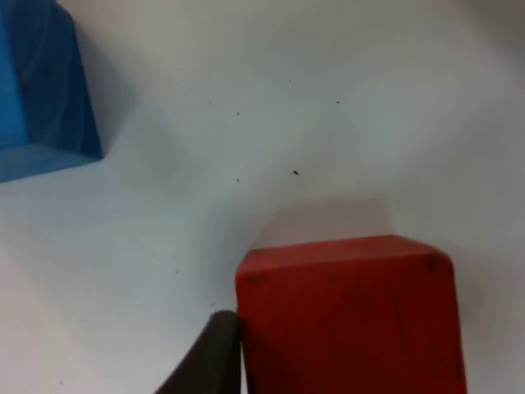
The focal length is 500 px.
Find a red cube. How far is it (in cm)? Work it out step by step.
Pixel: (349, 315)
Opposite edges: (241, 326), (457, 312)
Size in the image = √((457 − 241)² + (326 − 312)²) = 216 px
Physical size ≈ 4.9 cm
Depth = focal length × physical size / size in the image = 500 × 4.9 / 216 = 11.3 cm
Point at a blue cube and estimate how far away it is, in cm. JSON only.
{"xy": [37, 91], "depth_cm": 12.6}
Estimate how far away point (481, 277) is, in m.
0.160
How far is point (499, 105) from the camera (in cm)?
16.0
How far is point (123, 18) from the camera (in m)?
0.162
